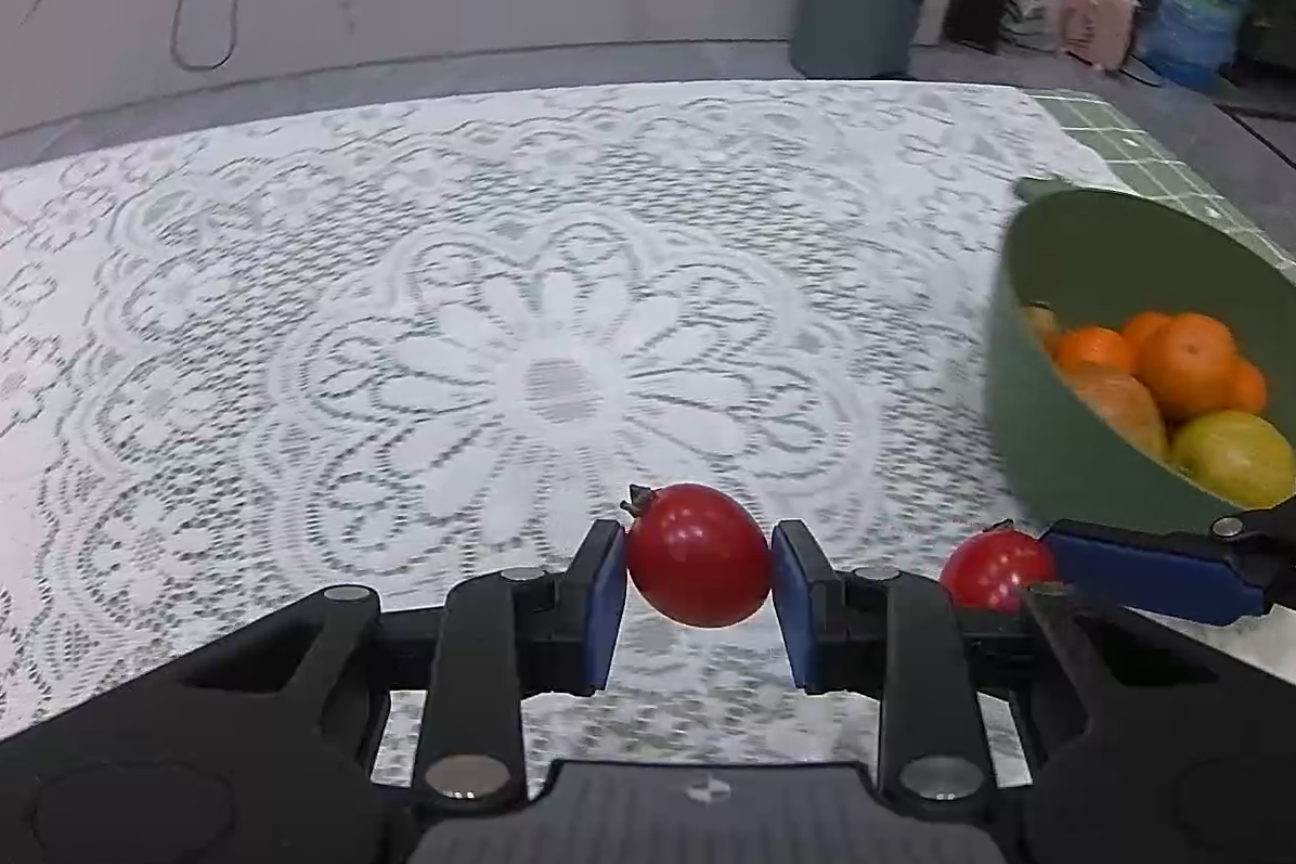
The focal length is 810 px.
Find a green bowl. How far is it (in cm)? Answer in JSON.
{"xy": [1091, 254], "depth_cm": 36.6}
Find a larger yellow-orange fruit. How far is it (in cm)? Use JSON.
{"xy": [1115, 385], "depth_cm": 28.7}
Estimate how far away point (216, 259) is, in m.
0.36
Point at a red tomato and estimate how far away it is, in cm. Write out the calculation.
Location: (694, 546)
Opposite edges: (695, 485), (701, 626)
Size in the image = sqrt((701 - 695)**2 + (626 - 485)**2) = 141 px
Actual size ~ 2.7 cm
Depth = focal length * actual size / size in the image = 810 * 2.7 / 141 = 15.5 cm
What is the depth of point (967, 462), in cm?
32.8
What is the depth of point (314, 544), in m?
0.26
